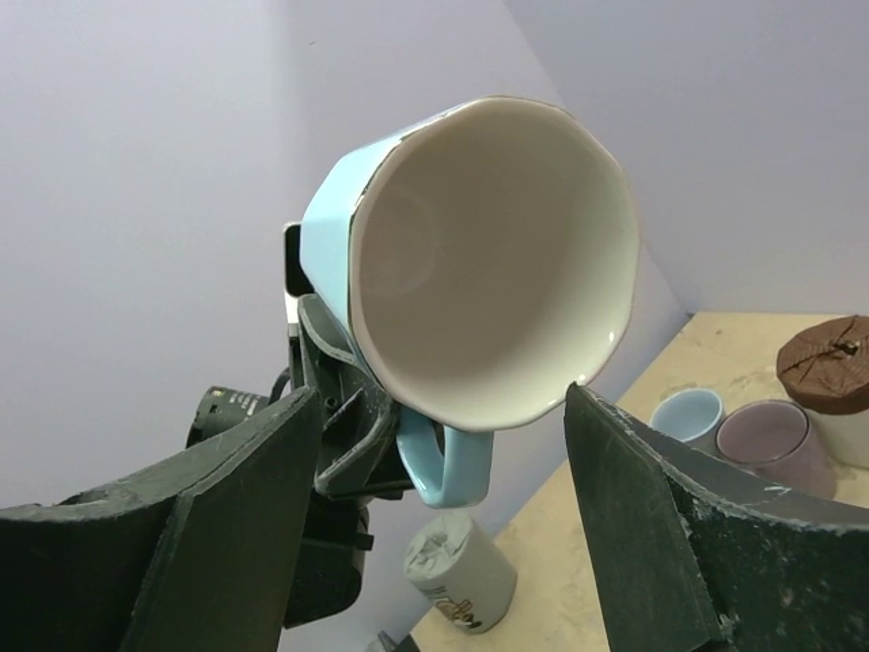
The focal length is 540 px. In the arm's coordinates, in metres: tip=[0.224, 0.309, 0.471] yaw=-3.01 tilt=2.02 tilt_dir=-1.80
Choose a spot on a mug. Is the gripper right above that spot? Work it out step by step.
Mug: pixel (471, 241)
Spot straight below the gripper: (440, 398)
Error right in the picture ~ 0.031 m
Error up in the picture ~ 0.031 m
Picture right, in the arm's axes = (cos(yaw), sin(yaw)) = (cos(-3.01), sin(-3.01)) = (-0.991, -0.131)
Picture up, in the arm's axes = (-sin(yaw), cos(yaw)) = (0.131, -0.991)
Move = error right * picture right + error up * picture up = 0.031 * (-0.991, -0.131) + 0.031 * (0.131, -0.991) = (-0.027, -0.035) m
New position = tip + move = (0.224, 0.309) + (-0.027, -0.035) = (0.197, 0.274) m
Distance to move = sqrt((-0.027)**2 + (-0.035)**2) = 0.044 m
Lined up (within 0.02 m)? 0.044 >= 0.02, so no
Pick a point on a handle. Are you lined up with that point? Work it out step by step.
Handle: pixel (451, 478)
Spot straight below the gripper: (440, 398)
Error right in the picture ~ -0.011 m, ignoring height (the point only appears right of the landing spot because of the viewpoint)
Error up in the picture ~ -0.004 m
Picture right, in the arm's axes = (cos(yaw), sin(yaw)) = (cos(-3.01), sin(-3.01)) = (-0.991, -0.131)
Picture up, in the arm's axes = (-sin(yaw), cos(yaw)) = (0.131, -0.991)
Move = error right * picture right + error up * picture up = -0.011 * (-0.991, -0.131) + (-0.004) * (0.131, -0.991) = (0.010, 0.005) m
New position = tip + move = (0.224, 0.309) + (0.010, 0.005) = (0.234, 0.314) m
Distance to move = sqrt(0.010**2 + 0.005**2) = 0.011 m
Lined up (within 0.02 m)? 0.011 < 0.02, so yes
